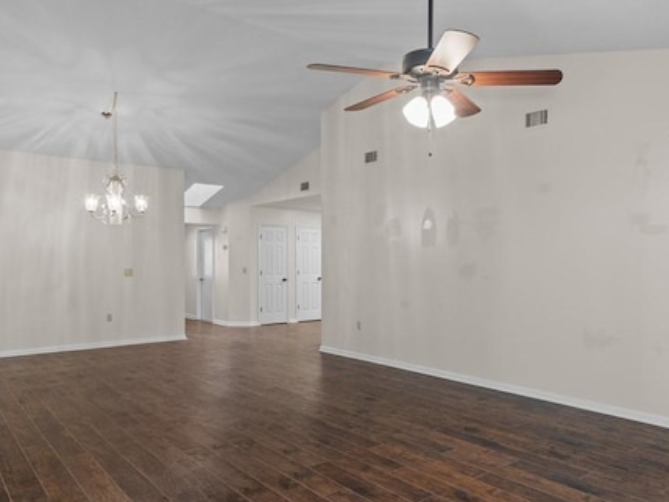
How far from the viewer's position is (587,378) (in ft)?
13.8

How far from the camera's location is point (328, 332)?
23.7 ft

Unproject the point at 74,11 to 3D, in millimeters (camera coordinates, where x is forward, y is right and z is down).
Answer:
(4099, -1926, -1783)

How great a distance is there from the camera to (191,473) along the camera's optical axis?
10.3 ft

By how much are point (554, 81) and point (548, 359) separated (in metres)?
2.69

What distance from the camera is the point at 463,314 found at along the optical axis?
533 cm

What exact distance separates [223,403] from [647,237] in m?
3.96

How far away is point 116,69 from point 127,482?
3.84 meters

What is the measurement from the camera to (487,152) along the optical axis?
202 inches

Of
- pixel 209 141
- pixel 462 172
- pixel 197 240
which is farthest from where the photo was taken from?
pixel 197 240

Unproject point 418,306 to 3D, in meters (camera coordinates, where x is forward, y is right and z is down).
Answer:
(5.88, 1.01, 0.66)

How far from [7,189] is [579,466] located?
306 inches

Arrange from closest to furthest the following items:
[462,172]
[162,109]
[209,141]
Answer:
1. [462,172]
2. [162,109]
3. [209,141]

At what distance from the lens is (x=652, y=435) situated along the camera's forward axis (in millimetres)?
3501

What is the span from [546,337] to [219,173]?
21.7 ft

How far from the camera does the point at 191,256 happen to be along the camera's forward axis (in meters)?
12.3

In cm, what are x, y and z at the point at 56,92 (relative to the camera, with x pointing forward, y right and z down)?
(571, -288, -164)

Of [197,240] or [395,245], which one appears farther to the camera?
[197,240]

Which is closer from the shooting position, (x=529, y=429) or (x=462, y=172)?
(x=529, y=429)

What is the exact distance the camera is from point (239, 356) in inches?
281

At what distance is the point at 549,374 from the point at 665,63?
2.80 meters

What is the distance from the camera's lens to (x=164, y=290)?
28.8 ft

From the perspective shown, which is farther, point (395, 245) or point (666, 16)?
point (395, 245)
